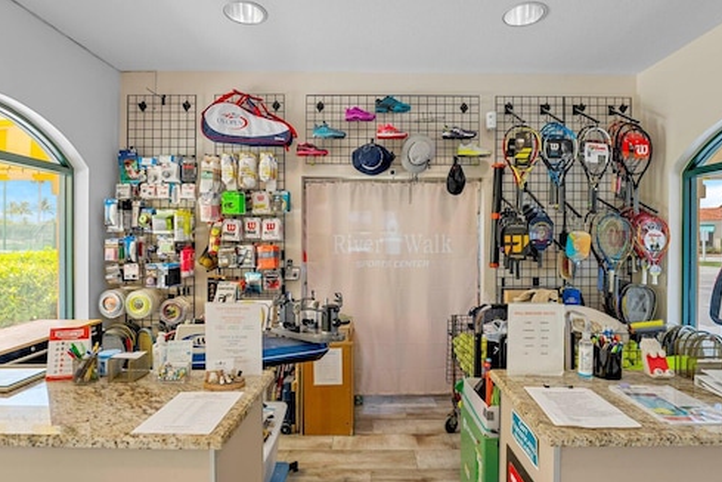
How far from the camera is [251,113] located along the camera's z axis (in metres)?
3.29

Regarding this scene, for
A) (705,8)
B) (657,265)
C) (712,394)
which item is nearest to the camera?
(712,394)

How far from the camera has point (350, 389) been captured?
10.4 ft

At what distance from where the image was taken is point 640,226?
3149mm

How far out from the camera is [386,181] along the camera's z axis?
11.7 ft

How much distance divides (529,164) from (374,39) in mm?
1525

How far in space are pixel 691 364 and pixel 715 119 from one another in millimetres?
1932

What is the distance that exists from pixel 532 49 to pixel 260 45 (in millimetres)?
1992

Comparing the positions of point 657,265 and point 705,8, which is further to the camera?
point 657,265

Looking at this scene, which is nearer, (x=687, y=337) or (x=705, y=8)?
(x=687, y=337)

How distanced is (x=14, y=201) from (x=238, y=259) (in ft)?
4.99

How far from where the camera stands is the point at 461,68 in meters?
3.35

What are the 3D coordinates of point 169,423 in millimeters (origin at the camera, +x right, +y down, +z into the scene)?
(-591, 562, 1302)

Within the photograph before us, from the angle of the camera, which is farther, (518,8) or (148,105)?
(148,105)

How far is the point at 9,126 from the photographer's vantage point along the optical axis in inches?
110

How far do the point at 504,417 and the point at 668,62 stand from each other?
308 centimetres

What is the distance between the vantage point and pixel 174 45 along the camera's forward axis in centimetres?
301

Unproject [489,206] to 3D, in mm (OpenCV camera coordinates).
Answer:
(1111, -303, 3509)

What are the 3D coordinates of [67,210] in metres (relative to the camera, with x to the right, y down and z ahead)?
(-2.28, -0.24, 3.27)

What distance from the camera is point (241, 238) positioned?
3458mm

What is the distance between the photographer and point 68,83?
299cm

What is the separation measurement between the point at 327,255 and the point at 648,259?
257cm

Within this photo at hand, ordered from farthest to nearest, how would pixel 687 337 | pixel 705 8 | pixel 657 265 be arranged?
pixel 657 265
pixel 705 8
pixel 687 337
